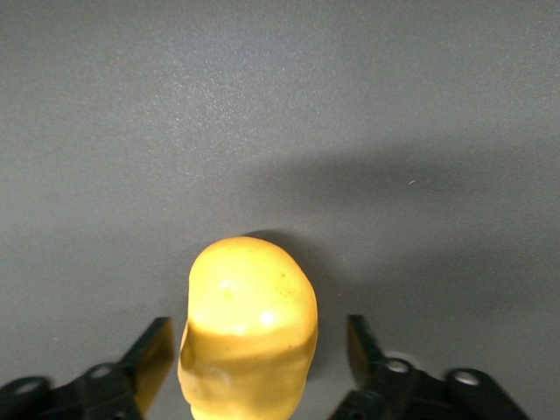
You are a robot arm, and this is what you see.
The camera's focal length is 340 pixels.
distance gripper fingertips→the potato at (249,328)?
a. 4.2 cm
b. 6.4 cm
a
